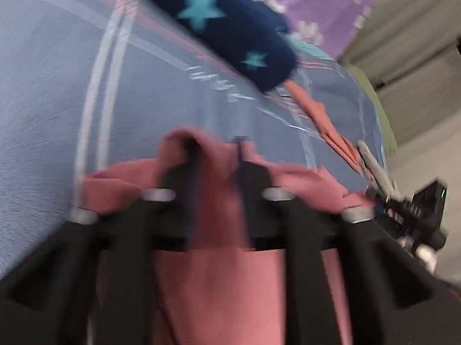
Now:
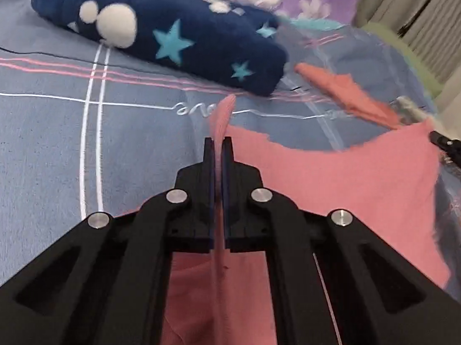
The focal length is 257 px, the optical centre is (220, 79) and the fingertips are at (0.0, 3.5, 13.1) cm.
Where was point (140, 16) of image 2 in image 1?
out of view
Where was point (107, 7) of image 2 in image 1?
out of view
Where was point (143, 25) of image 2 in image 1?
out of view
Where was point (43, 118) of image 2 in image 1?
[56, 29]
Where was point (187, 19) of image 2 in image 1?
out of view
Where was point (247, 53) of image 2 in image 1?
[267, 46]
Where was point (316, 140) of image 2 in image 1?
[295, 149]
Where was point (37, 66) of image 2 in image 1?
out of view
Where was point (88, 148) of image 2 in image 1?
[101, 77]
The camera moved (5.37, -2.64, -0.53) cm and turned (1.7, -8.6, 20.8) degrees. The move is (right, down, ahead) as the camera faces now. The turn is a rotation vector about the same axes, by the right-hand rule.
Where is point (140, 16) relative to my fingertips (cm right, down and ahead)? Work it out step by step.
Same point in image 1: out of view, so can't triangulate
Estimated depth ~ 30.9 cm
Right of the camera ~ -10.2 cm
Down from the camera ~ -8.1 cm
From the fingertips = (right, down, depth) - fingertips = (-10.2, -8.1, 30.9) - (0.0, 3.5, 13.1) = (-10.2, -11.6, 17.8) cm
Between the fingers? no
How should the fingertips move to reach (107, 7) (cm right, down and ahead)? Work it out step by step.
Same point in image 1: out of view, so can't triangulate
Estimated depth ~ 30.3 cm
Right of the camera ~ -14.8 cm
Down from the camera ~ -9.5 cm
From the fingertips = (right, down, depth) - fingertips = (-14.8, -9.5, 30.3) - (0.0, 3.5, 13.1) = (-14.8, -13.0, 17.2) cm
Between the fingers? no
